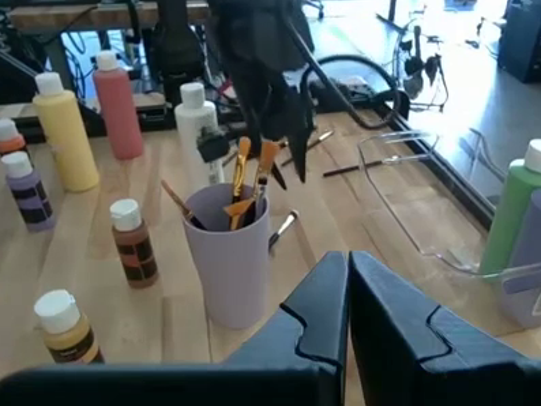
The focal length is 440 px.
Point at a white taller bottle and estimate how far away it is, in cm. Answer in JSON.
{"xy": [196, 111], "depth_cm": 53.1}
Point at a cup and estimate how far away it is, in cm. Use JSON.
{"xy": [229, 251], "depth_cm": 37.8}
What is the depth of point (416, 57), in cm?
255.2
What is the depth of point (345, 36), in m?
4.001
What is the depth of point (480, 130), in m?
2.614
